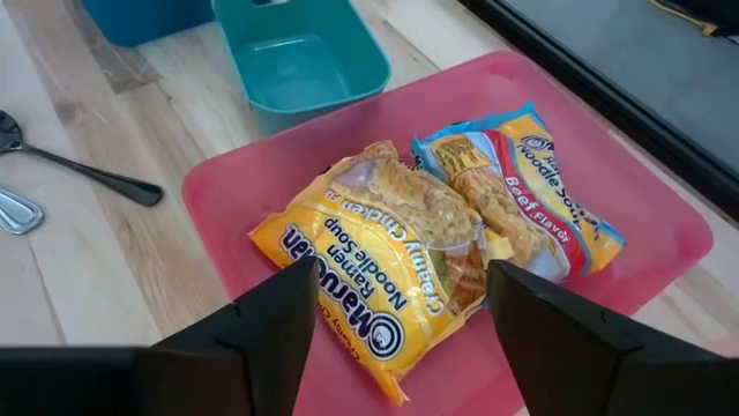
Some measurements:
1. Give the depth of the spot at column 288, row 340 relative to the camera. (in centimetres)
It's 7.9 cm away.
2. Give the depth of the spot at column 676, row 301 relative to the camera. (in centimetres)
It's 26.8 cm away.
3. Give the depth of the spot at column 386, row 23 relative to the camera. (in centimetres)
It's 39.1 cm away.
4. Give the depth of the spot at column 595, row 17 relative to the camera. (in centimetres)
It's 200.2 cm away.
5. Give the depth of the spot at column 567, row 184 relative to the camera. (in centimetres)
It's 25.8 cm away.
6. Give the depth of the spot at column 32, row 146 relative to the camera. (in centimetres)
It's 27.7 cm away.
